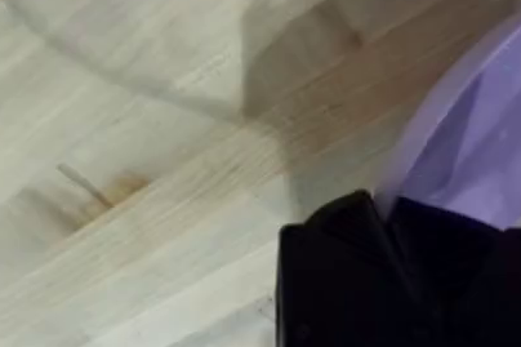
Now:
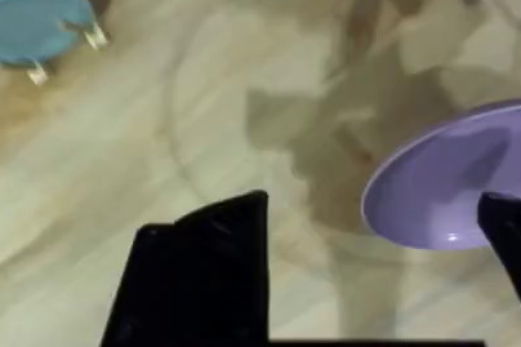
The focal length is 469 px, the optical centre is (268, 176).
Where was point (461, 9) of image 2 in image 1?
out of view
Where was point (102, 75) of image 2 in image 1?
out of view
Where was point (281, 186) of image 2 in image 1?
[213, 86]
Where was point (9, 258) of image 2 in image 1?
out of view
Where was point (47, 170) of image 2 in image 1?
out of view
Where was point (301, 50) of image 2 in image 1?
out of view
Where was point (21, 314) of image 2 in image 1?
out of view
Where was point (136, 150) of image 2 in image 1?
out of view
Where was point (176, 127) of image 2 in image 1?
out of view
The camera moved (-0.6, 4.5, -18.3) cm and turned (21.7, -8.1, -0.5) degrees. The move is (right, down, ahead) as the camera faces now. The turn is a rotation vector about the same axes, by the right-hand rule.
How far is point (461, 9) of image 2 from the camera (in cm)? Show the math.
Match in image 1: out of view, so can't triangulate
Estimated depth ≈ 42.8 cm
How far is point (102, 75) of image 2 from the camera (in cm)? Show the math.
Match in image 1: out of view, so can't triangulate
Estimated depth ≈ 46.1 cm
